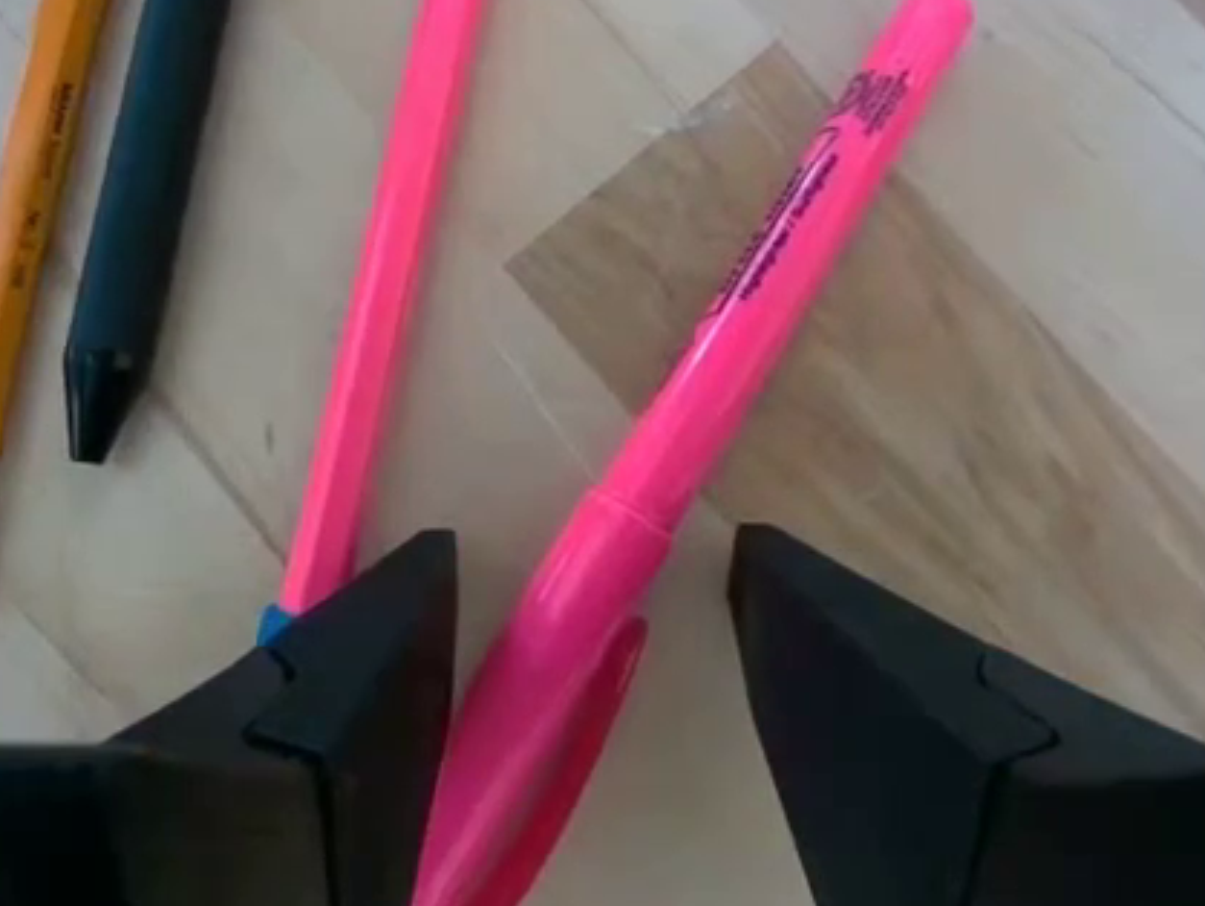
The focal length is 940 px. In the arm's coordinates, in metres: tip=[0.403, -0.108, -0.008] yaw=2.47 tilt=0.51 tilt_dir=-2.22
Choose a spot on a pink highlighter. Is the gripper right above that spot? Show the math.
Pink highlighter: pixel (756, 347)
Spot straight below the gripper: (603, 575)
Error right in the image ≈ 0.016 m
Error up in the image ≈ 0.026 m
Image right, in the arm's axes = (cos(yaw), sin(yaw)) = (cos(2.47), sin(2.47)) = (-0.783, 0.622)
Image up, in the arm's axes = (-sin(yaw), cos(yaw)) = (-0.622, -0.783)
Move = error right · image right + error up · image up = 0.016 · (-0.783, 0.622) + 0.026 · (-0.622, -0.783) = (-0.029, -0.010) m
New position = tip + move = (0.403, -0.108) + (-0.029, -0.010) = (0.374, -0.118) m
Length of the move = √((-0.029)² + (-0.010)²) = 0.031 m
Lined up (within 0.02 m)? 0.031 ≥ 0.02, so no
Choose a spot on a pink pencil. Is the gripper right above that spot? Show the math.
Pink pencil: pixel (390, 229)
Spot straight below the gripper: (603, 575)
Error right in the image ≈ -0.025 m
Error up in the image ≈ 0.039 m
Image right, in the arm's axes = (cos(yaw), sin(yaw)) = (cos(2.47), sin(2.47)) = (-0.783, 0.622)
Image up, in the arm's axes = (-sin(yaw), cos(yaw)) = (-0.622, -0.783)
Move = error right · image right + error up · image up = -0.025 · (-0.783, 0.622) + 0.039 · (-0.622, -0.783) = (-0.005, -0.046) m
New position = tip + move = (0.403, -0.108) + (-0.005, -0.046) = (0.398, -0.154) m
Length of the move = √((-0.005)² + (-0.046)²) = 0.046 m
Lined up (within 0.02 m)? 0.046 ≥ 0.02, so no
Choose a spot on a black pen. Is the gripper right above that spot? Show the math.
Black pen: pixel (151, 145)
Spot straight below the gripper: (603, 575)
Error right in the image ≈ -0.051 m
Error up in the image ≈ 0.049 m
Image right, in the arm's axes = (cos(yaw), sin(yaw)) = (cos(2.47), sin(2.47)) = (-0.783, 0.622)
Image up, in the arm's axes = (-sin(yaw), cos(yaw)) = (-0.622, -0.783)
Move = error right · image right + error up · image up = -0.051 · (-0.783, 0.622) + 0.049 · (-0.622, -0.783) = (0.009, -0.070) m
New position = tip + move = (0.403, -0.108) + (0.009, -0.070) = (0.412, -0.178) m
Length of the move = √(0.009² + (-0.070)²) = 0.071 m
Lined up (within 0.02 m)? 0.071 ≥ 0.02, so no
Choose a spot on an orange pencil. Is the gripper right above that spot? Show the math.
Orange pencil: pixel (21, 206)
Spot straight below the gripper: (603, 575)
Error right in the image ≈ -0.066 m
Error up in the image ≈ 0.042 m
Image right, in the arm's axes = (cos(yaw), sin(yaw)) = (cos(2.47), sin(2.47)) = (-0.783, 0.622)
Image up, in the arm's axes = (-sin(yaw), cos(yaw)) = (-0.622, -0.783)
Move = error right · image right + error up · image up = -0.066 · (-0.783, 0.622) + 0.042 · (-0.622, -0.783) = (0.026, -0.074) m
New position = tip + move = (0.403, -0.108) + (0.026, -0.074) = (0.429, -0.182) m
Length of the move = √(0.026² + (-0.074)²) = 0.078 m
Lined up (within 0.02 m)? 0.078 ≥ 0.02, so no
